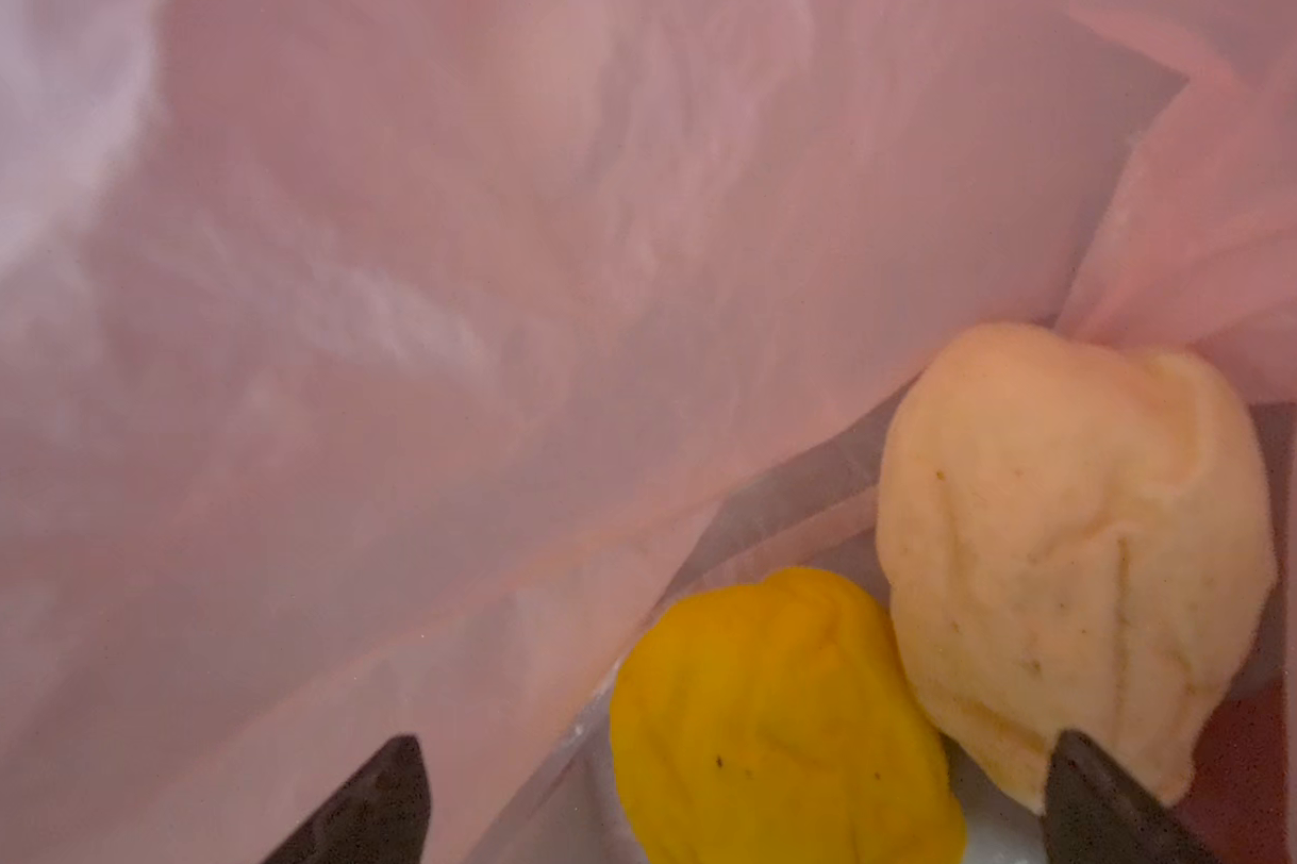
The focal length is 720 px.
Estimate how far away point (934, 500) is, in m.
0.139
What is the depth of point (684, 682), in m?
0.155
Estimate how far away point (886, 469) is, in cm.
15.0
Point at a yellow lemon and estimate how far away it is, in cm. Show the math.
Position in the image: (777, 779)
Edge pixels: (636, 836), (921, 711)
Span in pixels = sqrt((921 - 636)^2 + (836 - 711)^2) = 311 px
Actual span ≈ 6.5 cm
Distance = focal length * actual span / span in pixels = 720 * 6.5 / 311 = 15.0 cm
